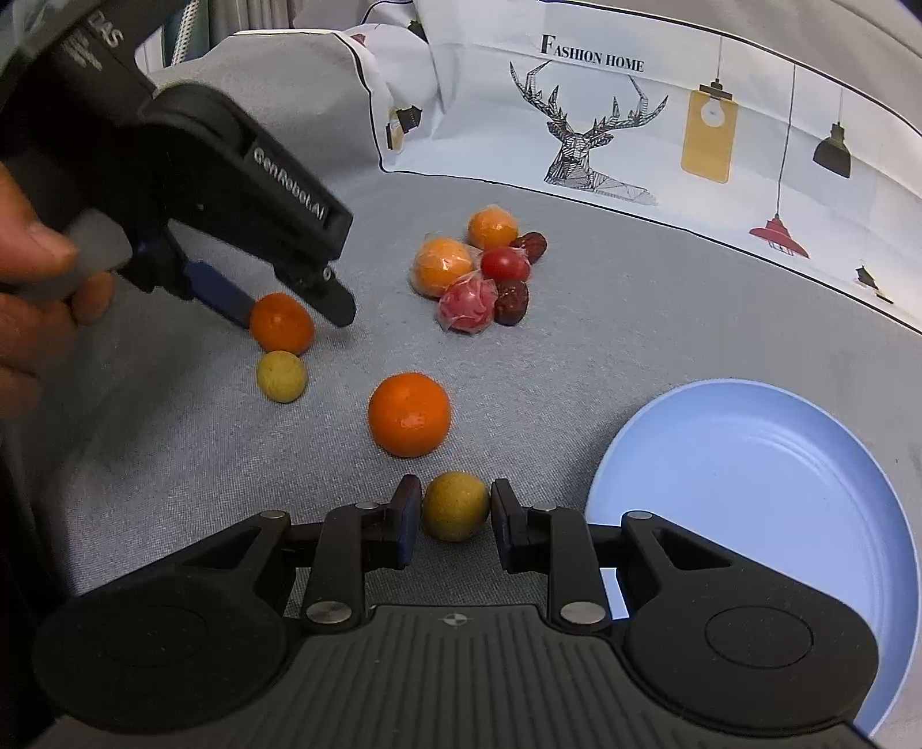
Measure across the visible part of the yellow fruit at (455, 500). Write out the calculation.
Actual size ≈ 2.4 cm
Edge pixels: (455, 471), (455, 543)
Apparent size = 543 - 471 = 72 px
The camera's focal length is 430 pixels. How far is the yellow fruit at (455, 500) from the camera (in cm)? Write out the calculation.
Distance from the camera = focal length · actual size / apparent size = 430 · 2.4 / 72 = 14.3 cm
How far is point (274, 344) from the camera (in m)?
0.22
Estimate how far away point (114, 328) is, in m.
0.26
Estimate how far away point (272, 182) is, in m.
0.11
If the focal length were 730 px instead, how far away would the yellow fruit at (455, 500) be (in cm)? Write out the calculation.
Distance from the camera = focal length · actual size / apparent size = 730 · 2.4 / 72 = 24.3 cm
